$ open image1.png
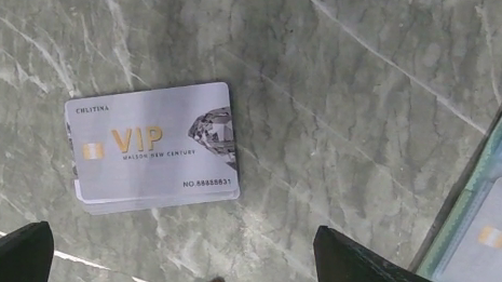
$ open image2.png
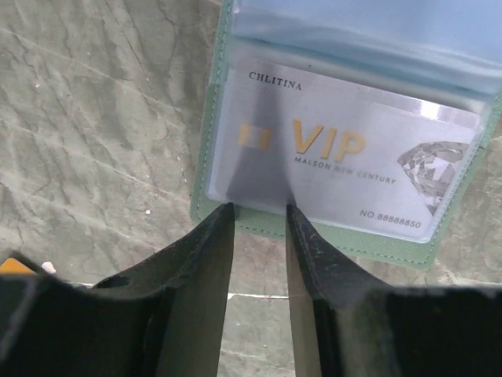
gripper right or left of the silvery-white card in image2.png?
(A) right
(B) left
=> B
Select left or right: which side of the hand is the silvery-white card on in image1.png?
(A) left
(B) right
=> A
